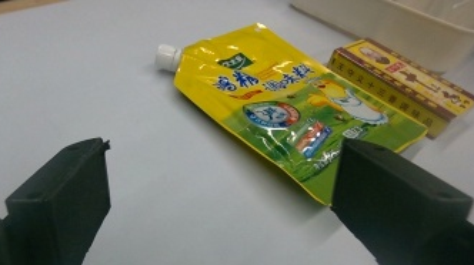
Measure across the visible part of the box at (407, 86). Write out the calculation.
Physical size ≈ 11.8 cm
Endpoints: (346, 46), (454, 118)
Size in pixels = sqrt((454 - 346)^2 + (118 - 46)^2) = 130 px
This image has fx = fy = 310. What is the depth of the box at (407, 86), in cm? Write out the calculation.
Depth = focal length * physical size / size in pixels = 310 * 11.8 / 130 = 28.1 cm
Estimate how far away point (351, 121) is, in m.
0.225
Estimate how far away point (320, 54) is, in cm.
34.0
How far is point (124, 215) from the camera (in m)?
0.183
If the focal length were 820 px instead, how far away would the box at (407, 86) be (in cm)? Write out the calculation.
Depth = focal length * physical size / size in pixels = 820 * 11.8 / 130 = 74.4 cm
